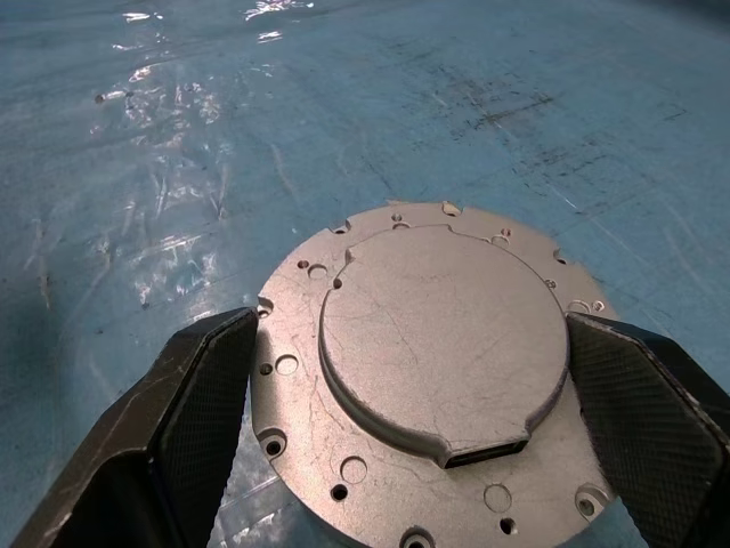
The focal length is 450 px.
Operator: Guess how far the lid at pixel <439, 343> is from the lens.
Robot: 9.2 cm
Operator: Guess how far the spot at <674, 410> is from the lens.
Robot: 6.6 cm
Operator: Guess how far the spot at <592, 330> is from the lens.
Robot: 8.9 cm
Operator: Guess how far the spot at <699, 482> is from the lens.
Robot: 6.1 cm
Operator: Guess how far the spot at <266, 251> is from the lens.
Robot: 18.1 cm
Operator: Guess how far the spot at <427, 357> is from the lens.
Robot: 9.0 cm
